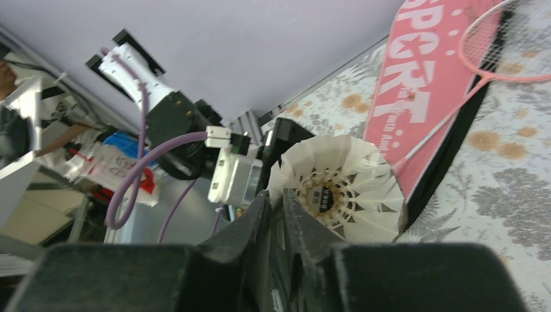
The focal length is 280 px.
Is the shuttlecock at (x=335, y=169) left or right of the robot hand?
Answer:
Right!
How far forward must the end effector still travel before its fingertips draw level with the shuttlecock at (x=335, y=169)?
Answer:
It's 1.2 cm.
